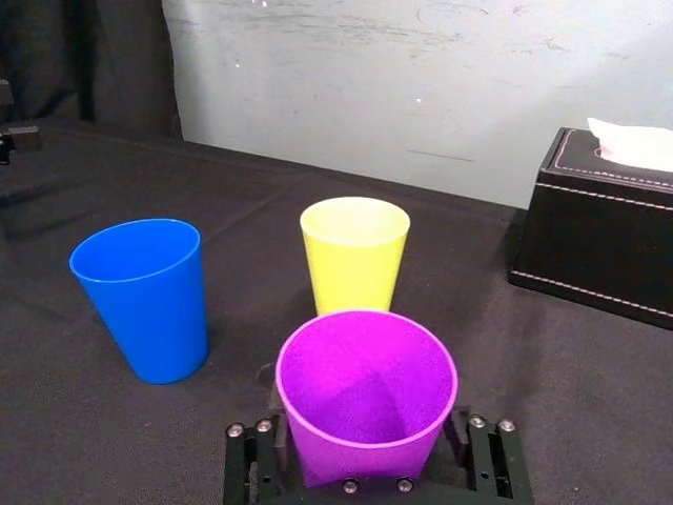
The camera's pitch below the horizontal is 32 deg.
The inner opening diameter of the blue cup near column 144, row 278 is 2.3 in.
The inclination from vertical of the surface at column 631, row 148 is 55 deg.
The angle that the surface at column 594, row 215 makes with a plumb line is 1 deg.
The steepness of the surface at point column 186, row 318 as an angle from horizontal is 84 deg.
